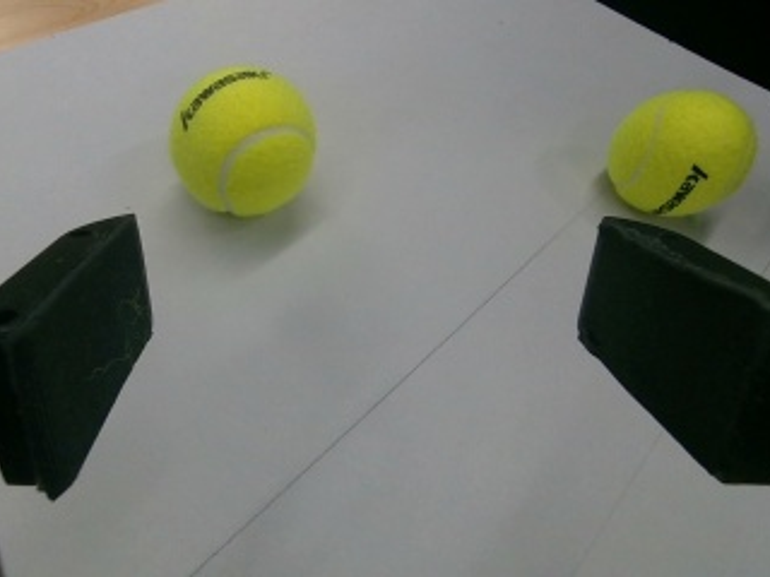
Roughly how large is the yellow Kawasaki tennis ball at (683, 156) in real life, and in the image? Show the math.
True size: about 6.2 cm
Edges: (683, 92), (683, 215)
Apparent size = 215 - 92 = 123 px
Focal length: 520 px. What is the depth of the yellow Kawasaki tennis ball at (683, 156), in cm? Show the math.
Depth = focal length * true size / apparent size = 520 * 6.2 / 123 = 26.2 cm
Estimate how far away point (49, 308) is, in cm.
7.0
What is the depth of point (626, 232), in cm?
8.9
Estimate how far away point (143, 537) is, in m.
0.173
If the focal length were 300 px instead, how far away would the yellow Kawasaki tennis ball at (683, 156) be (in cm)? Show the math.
Depth = focal length * true size / apparent size = 300 * 6.2 / 123 = 15.1 cm
